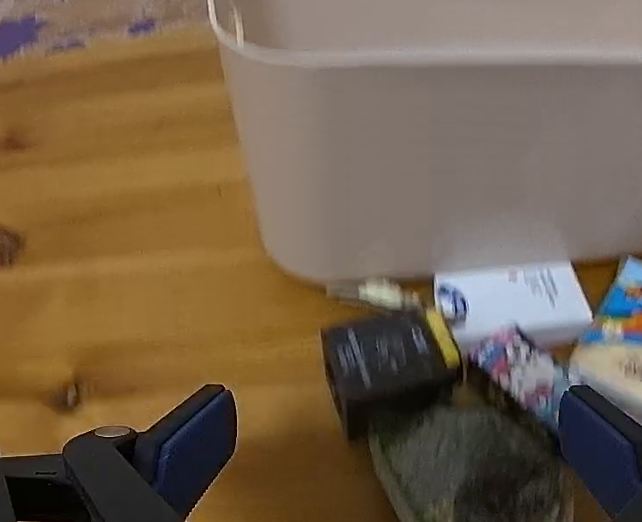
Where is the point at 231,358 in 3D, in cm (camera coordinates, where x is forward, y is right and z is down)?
(26.0, -3.6, 3.9)

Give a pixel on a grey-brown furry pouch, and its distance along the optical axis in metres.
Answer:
(478, 491), 0.188 metres

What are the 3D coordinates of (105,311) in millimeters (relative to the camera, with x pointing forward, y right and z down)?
(280, -97, 23)

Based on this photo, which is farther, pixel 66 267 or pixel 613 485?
pixel 66 267

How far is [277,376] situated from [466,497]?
0.094 metres

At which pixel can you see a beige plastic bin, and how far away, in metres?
(531, 123), 0.202 metres

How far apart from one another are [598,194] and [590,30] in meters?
0.212

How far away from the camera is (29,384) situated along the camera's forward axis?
0.254 metres

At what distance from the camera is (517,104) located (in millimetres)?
196

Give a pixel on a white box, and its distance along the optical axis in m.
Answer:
(514, 299), 0.255 m

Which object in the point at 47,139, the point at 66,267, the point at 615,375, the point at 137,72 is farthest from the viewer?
the point at 137,72

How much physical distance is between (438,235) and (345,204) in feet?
0.132

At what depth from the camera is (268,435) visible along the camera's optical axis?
236 millimetres

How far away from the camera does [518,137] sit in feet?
0.679

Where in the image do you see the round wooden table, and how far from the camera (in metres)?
(9, 234), 0.318 metres

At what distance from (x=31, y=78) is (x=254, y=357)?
299 millimetres

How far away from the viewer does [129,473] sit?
3.50 inches

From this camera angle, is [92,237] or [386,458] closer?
[386,458]

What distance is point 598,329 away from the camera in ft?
0.766

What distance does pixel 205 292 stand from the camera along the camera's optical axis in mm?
285

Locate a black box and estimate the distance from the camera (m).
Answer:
[392, 369], 0.216 m

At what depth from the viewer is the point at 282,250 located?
0.263m

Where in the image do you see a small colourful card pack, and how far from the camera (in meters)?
(519, 373), 0.221 meters
